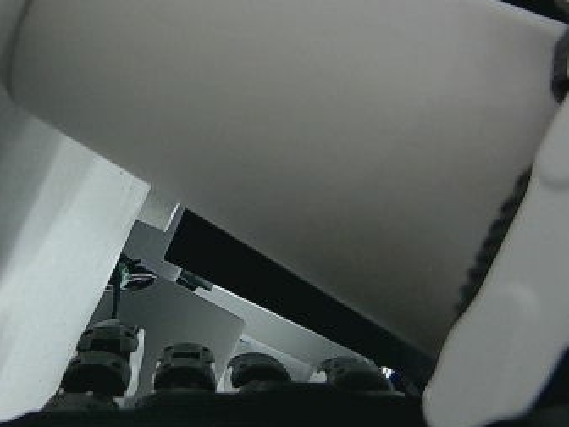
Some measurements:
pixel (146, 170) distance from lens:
15 cm
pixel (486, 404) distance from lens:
8 cm
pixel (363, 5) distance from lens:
13 cm
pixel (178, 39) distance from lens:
13 cm
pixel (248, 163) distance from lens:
13 cm
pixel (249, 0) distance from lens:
13 cm
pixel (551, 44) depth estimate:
13 cm
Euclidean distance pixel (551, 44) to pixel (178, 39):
6 cm
